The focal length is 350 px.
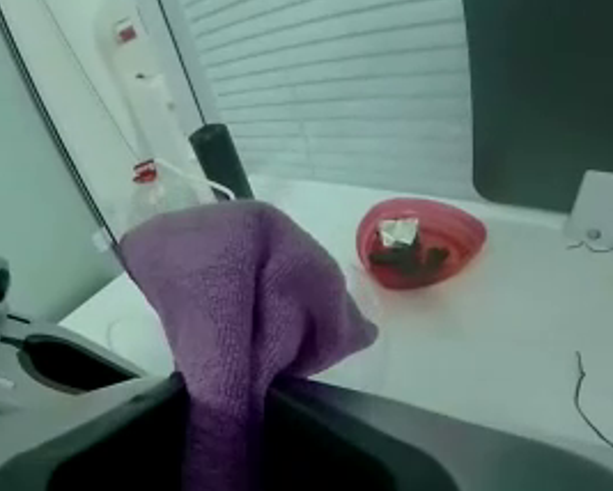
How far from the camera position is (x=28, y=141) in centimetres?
95.4

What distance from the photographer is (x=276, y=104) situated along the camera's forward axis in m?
0.42

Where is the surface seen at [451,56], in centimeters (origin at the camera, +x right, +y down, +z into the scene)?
(13.8, -16.6, 28.9)

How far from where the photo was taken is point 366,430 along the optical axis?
74 millimetres

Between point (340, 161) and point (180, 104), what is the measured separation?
261 mm

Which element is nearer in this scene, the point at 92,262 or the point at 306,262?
the point at 306,262

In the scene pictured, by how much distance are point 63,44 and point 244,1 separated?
4.203 ft

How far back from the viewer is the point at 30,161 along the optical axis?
975 mm

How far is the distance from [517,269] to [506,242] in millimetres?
34

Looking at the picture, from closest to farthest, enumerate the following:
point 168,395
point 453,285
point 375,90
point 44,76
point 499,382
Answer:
point 168,395 → point 499,382 → point 453,285 → point 375,90 → point 44,76

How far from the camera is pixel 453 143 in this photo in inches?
13.33

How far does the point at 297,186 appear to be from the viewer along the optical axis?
441mm

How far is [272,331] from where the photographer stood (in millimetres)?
105

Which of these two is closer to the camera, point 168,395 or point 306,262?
point 168,395

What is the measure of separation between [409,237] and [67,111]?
1405 mm

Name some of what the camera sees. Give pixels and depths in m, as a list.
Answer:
- purple cloth (230, 304): 0.101 m

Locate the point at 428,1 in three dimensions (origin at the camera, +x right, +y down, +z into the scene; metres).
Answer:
(0.119, -0.210, 0.267)

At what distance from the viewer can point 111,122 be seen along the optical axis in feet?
4.22
